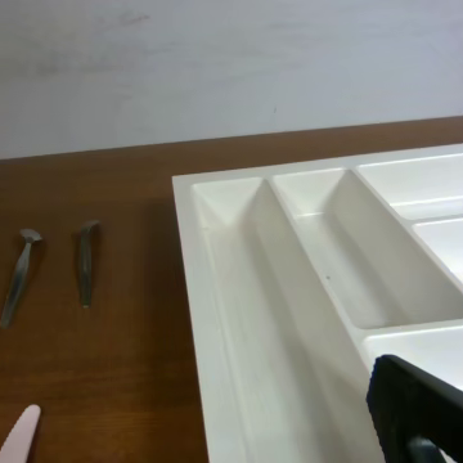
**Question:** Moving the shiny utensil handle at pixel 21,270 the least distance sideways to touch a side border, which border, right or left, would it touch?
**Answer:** Left

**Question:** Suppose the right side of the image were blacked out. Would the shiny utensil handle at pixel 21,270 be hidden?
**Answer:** No

